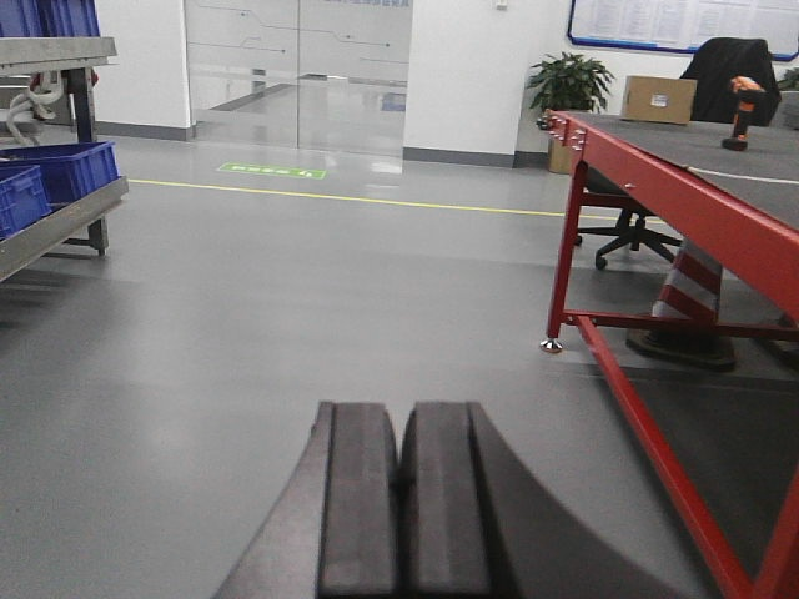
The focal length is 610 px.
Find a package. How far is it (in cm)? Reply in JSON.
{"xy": [653, 99], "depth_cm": 217.1}
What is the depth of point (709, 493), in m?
1.506
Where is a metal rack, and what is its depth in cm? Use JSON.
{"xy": [23, 55], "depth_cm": 177.7}
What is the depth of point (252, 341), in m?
2.074
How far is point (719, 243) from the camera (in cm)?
106.4
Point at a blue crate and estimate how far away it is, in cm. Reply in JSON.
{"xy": [23, 196], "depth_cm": 191.7}
